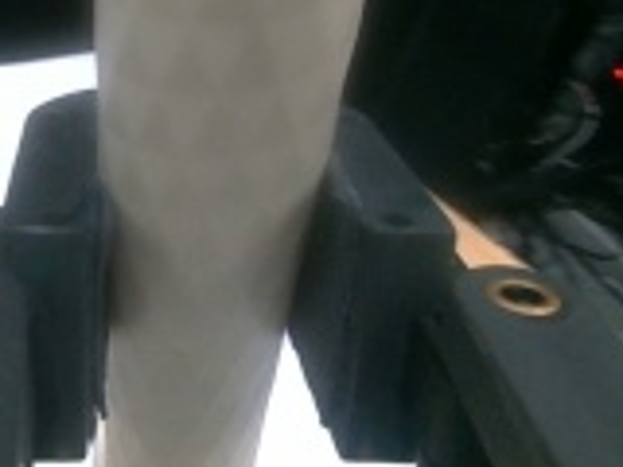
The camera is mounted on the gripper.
(1) what depth is the handle near (x=235, y=64) at
(Unit: m) Answer in JSON.
Solution: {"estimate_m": 0.072}
(2) I want the one farther from the camera, pixel (x=282, y=75) or pixel (x=430, y=145). Answer in JSON.
Solution: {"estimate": "pixel (x=430, y=145)"}
(3) Tell me the distance from the viewpoint to pixel (x=512, y=169). (Unit: m) Answer in JSON.
Solution: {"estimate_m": 1.828}
(4) Estimate depth: pixel (x=223, y=114). (Unit: m) Answer in JSON.
Solution: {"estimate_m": 0.075}
(5) Less than 0.2 m from the camera: is that where pixel (x=165, y=375) is? Answer in JSON.
Solution: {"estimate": true}
(6) Taking 0.2 m as the threshold, is pixel (x=321, y=130) beyond it from the camera? Answer in JSON.
Solution: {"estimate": false}
(7) distance from camera to pixel (x=235, y=215) (m)? Answer in JSON.
Solution: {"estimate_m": 0.083}
